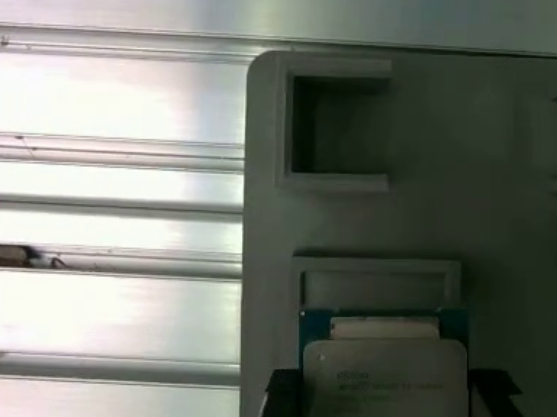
Is the grey fixture plate at [540, 249] more distant from the camera than 0.09 m? Write 1 for yes and 0 for no.
1
What depth does the camera see pixel [531, 70] at, in m? Number only.
0.191
Tell which is farther away: the cpu at [385, 410] or pixel [425, 132].
pixel [425, 132]
